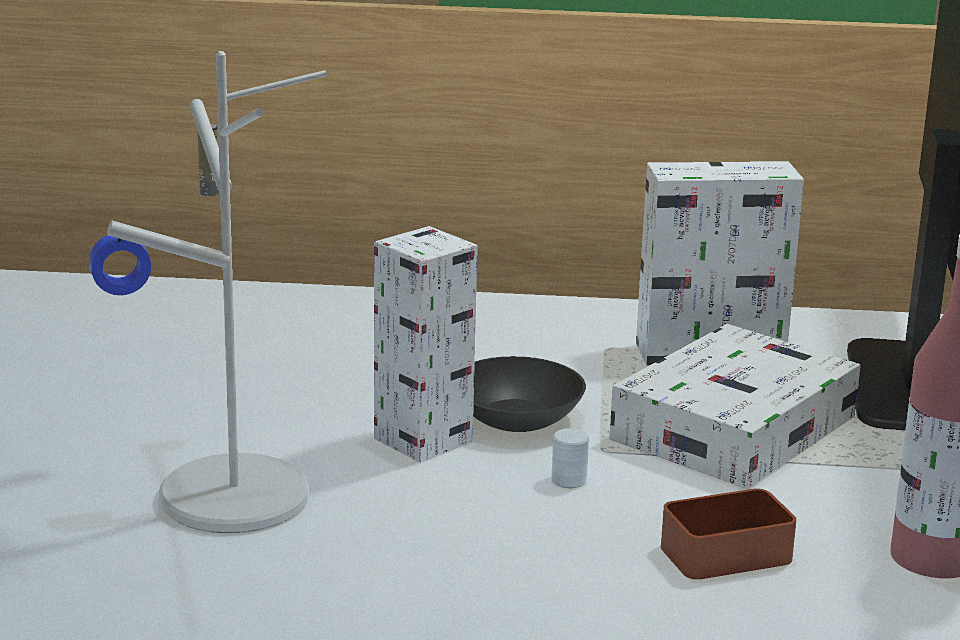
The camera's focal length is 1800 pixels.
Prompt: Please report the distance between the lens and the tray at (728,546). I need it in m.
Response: 1.55

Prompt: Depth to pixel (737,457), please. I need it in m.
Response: 1.70

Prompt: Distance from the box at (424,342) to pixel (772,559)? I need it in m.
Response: 0.38

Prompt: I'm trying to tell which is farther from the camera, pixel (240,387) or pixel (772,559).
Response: pixel (240,387)

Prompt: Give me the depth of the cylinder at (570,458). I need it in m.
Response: 1.69

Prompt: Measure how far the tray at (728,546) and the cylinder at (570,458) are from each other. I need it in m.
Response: 0.20

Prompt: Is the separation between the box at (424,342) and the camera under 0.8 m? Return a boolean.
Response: False

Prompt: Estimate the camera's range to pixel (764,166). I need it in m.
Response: 1.94

